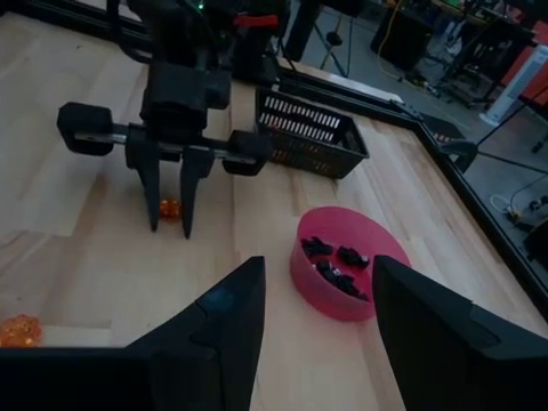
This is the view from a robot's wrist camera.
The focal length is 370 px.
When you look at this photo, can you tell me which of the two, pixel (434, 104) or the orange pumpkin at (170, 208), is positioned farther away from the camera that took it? Pixel (434, 104).
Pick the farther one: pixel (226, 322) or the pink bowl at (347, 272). The pink bowl at (347, 272).
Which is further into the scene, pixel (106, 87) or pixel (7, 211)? Pixel (106, 87).
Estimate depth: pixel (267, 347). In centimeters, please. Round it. 30 cm.
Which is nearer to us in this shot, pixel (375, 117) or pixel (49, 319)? Pixel (49, 319).
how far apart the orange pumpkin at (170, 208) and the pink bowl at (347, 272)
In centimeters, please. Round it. 19 cm.
